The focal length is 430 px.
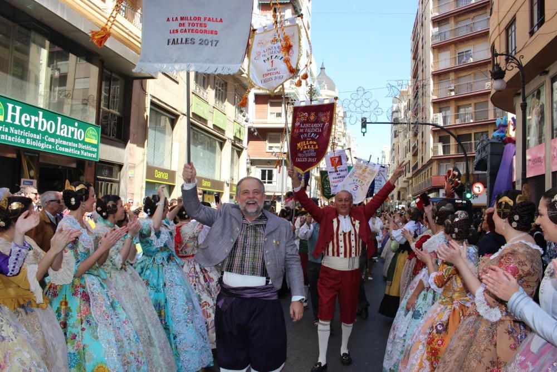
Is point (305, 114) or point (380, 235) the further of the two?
point (380, 235)

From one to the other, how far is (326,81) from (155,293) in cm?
5362

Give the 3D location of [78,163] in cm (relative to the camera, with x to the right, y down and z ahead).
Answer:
(-633, -71, 1351)

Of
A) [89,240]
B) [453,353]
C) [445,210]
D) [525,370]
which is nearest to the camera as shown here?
[525,370]

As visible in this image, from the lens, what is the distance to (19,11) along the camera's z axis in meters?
10.8

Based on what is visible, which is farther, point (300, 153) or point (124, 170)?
point (124, 170)

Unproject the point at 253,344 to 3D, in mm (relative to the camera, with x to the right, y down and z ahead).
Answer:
(-208, 1329, 3582)

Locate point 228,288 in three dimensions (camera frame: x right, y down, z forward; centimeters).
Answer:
(-44, 89, 374)

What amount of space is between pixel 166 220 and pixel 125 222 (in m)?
0.78

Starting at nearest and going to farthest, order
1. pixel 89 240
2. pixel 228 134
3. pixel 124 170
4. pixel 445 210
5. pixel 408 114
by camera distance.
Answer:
pixel 89 240, pixel 445 210, pixel 124 170, pixel 228 134, pixel 408 114

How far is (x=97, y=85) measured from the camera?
46.0ft

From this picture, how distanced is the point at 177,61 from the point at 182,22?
42 cm

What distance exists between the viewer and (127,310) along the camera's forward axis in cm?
420

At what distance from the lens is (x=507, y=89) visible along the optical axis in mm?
15125

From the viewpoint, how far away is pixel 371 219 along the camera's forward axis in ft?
38.6

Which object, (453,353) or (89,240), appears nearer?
(453,353)

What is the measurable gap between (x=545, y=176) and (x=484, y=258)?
11.5m

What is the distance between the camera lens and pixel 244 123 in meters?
31.1

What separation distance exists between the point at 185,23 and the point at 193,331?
3383 mm

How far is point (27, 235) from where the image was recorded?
5.11 meters

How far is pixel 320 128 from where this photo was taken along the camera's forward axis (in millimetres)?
7395

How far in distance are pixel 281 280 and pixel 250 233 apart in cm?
49

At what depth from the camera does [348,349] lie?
605cm
